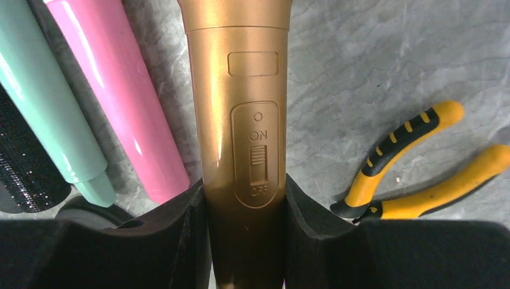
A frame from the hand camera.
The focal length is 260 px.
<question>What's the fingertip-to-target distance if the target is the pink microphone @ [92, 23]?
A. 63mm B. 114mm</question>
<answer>B. 114mm</answer>
